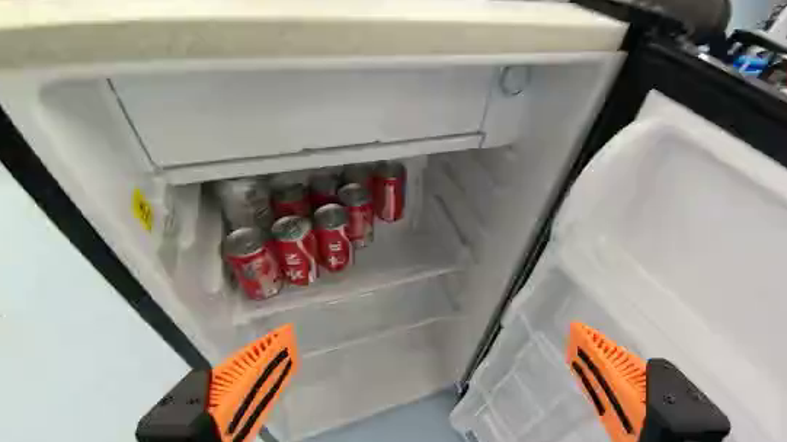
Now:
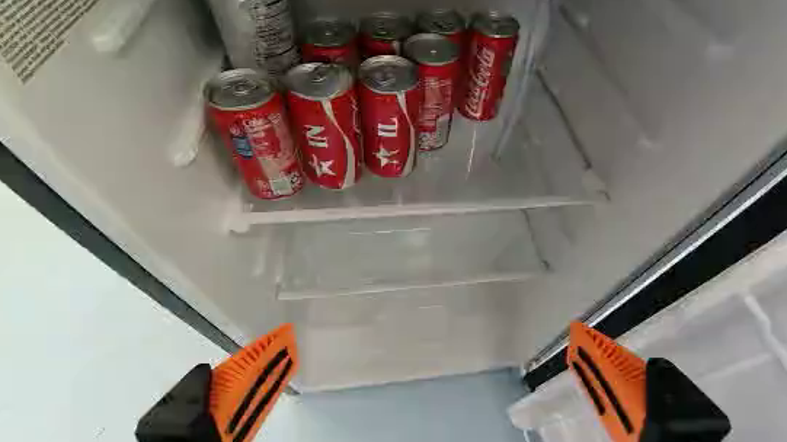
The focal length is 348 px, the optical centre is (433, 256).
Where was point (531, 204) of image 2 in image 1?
[437, 272]
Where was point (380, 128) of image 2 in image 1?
[330, 247]
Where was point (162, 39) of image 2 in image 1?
[198, 224]
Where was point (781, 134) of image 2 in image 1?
[529, 236]
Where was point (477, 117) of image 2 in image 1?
[391, 219]
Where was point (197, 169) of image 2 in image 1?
[219, 293]
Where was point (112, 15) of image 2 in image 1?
[185, 228]
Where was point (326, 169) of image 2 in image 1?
[299, 275]
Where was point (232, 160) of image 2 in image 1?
[232, 278]
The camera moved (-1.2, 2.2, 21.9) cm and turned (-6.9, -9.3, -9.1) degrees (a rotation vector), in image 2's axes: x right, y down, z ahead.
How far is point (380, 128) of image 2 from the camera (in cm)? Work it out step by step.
Same point in image 1: (330, 247)
Lens distortion: small
With the camera's turn undone = (330, 247) rotated by (6.9, 9.3, 9.1) degrees = (394, 194)
Parallax in y = 194 - 128 = 66 px
Pixels from centre = 194 - 256 = -62 px
Depth = (focal length * move down - pixels from centre * move ahead) / parallax = (348 * 2.2 - (-62) * 21.9) / 66 = (765.6 - (-1357.8)) / 66 = 2123.4 / 66 = 32.2 cm
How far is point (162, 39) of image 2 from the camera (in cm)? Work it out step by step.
Same point in image 1: (198, 224)
Lens distortion: small
With the camera's turn undone = (198, 224) rotated by (6.9, 9.3, 9.1) degrees = (279, 155)
Parallax in x = 279 - 162 = 117 px
Pixels from centre = 279 - 433 = -154 px
Depth = (focal length * move right - pixels from centre * move ahead) / parallax = (348 * (-1.2) - (-154) * 21.9) / 117 = (-417.6 - (-3372.6)) / 117 = 2955 / 117 = 25.3 cm
